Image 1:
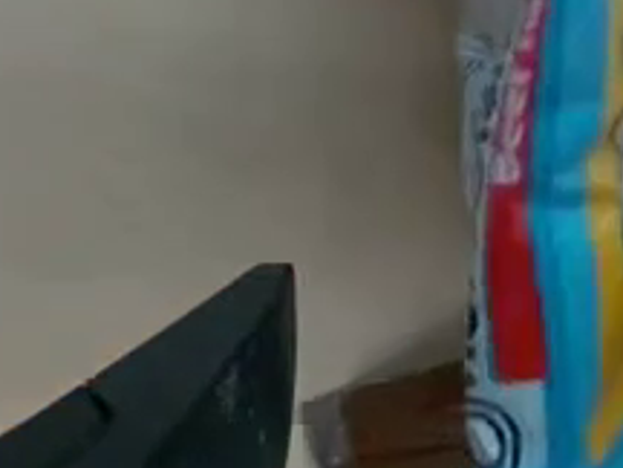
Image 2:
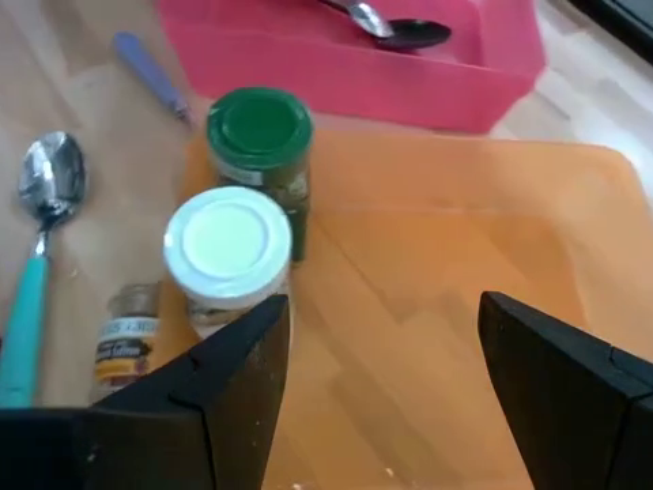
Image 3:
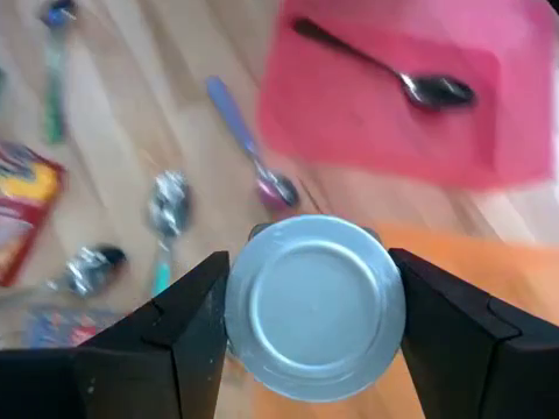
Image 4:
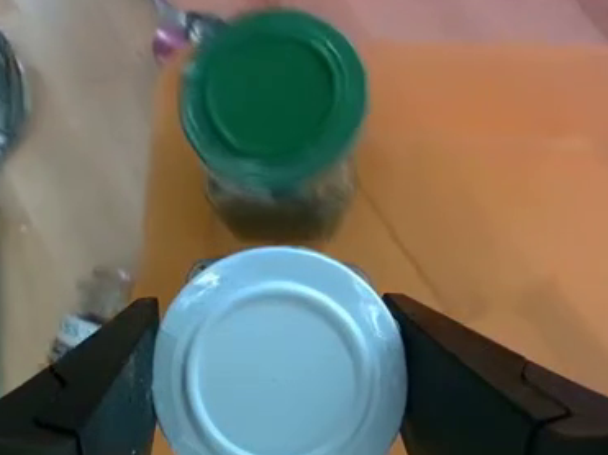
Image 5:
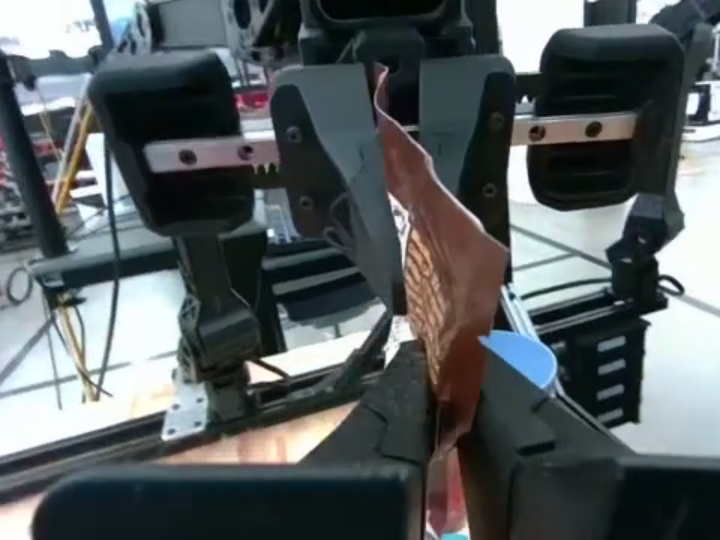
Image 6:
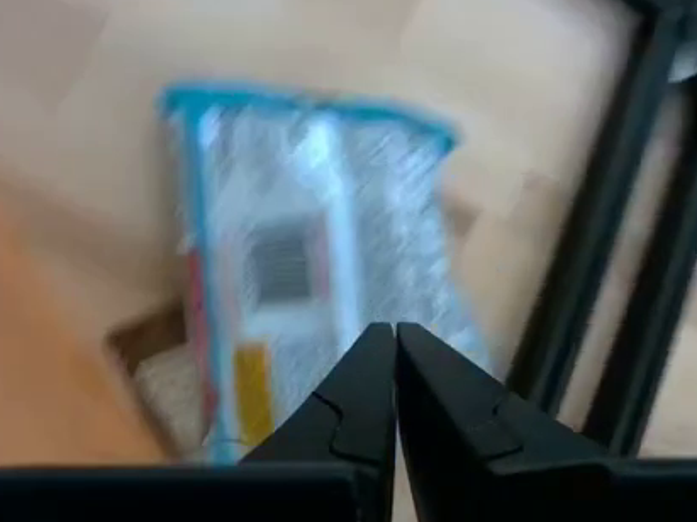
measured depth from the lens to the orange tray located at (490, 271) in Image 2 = 28 centimetres.
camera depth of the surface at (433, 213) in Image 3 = 37 centimetres.
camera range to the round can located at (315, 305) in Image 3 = 9 centimetres.
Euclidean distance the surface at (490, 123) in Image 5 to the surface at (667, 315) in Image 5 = 266 centimetres.
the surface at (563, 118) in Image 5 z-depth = 17 centimetres.
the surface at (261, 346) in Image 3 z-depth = 9 centimetres.
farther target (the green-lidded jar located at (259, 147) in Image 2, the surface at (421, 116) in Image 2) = The surface at (421, 116) in Image 2.
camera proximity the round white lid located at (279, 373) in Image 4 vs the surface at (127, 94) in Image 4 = The round white lid located at (279, 373) in Image 4.
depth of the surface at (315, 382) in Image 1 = 15 centimetres.
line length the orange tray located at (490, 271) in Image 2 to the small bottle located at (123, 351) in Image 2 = 22 centimetres.
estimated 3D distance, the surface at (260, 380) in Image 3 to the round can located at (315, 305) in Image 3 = 2 centimetres.
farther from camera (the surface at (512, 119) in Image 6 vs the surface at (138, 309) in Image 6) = The surface at (512, 119) in Image 6.
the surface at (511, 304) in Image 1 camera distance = 10 centimetres.
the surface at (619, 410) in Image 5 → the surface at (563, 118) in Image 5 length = 71 centimetres.
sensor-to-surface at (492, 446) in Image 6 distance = 6 centimetres.
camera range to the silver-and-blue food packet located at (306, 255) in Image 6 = 20 centimetres.
